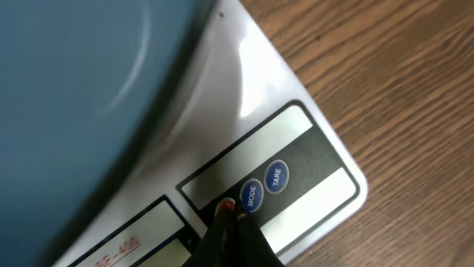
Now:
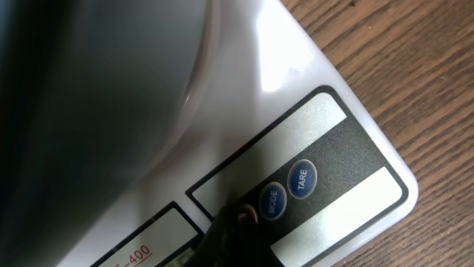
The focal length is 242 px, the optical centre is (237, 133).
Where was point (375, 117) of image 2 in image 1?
[335, 129]
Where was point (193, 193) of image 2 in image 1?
[182, 188]
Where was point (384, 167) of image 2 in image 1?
[341, 168]
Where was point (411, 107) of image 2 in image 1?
[362, 122]
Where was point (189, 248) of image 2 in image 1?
[175, 239]
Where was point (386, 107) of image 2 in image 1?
[344, 122]
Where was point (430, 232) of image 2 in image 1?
[378, 225]
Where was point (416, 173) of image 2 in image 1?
[367, 175]
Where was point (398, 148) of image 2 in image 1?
[353, 155]
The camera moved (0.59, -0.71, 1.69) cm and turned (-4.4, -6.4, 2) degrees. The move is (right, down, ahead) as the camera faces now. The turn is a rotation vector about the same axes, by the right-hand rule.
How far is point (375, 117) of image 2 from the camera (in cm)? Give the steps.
Same point in image 1: (335, 129)
Lens distortion: small
Corrected for the turn = (335, 129) rotated by (4.4, 6.4, -2) degrees = (368, 105)
Shift in y = 105 − 117 = -12 px
Pixels from centre = 105 − 133 = -28 px
Depth = (focal length × move down − pixels from centre × move ahead) / shift = (242 × (-0.71) − (-28) × 1.69) / (-12) = (-171.82 − (-47.32)) / (-12) = -124.5 / (-12) = 10.4 cm
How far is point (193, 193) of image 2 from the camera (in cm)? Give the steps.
Same point in image 1: (182, 188)
Lens distortion: small
Corrected for the turn = (182, 188) rotated by (4.4, 6.4, -2) degrees = (212, 169)
Shift in y = 169 − 193 = -24 px
Pixels from centre = 169 − 133 = 36 px
Depth = (focal length × move down − pixels from centre × move ahead) / shift = (242 × (-0.71) − 36 × 1.69) / (-24) = (-171.82 − 60.84) / (-24) = -232.66 / (-24) = 9.7 cm
